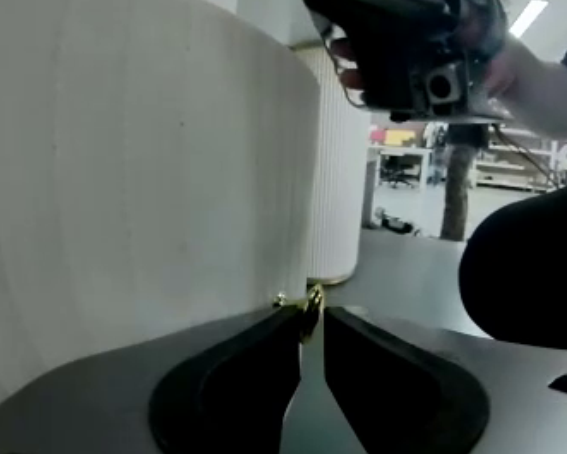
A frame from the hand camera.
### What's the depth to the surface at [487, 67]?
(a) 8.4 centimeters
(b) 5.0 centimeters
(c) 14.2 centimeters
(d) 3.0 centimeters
c

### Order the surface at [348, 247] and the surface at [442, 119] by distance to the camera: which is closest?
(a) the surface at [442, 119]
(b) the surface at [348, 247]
a

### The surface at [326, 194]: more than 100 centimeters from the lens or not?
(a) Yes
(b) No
b

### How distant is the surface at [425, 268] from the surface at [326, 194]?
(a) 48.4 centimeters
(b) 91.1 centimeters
a

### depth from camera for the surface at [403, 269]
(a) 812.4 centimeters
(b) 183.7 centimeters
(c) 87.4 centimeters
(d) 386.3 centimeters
c

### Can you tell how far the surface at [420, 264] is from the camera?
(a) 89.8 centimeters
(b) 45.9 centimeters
a

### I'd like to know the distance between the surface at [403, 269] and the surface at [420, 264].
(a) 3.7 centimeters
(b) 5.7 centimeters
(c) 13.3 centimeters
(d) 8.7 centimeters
d

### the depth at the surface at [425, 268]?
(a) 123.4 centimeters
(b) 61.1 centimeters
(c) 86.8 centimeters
c

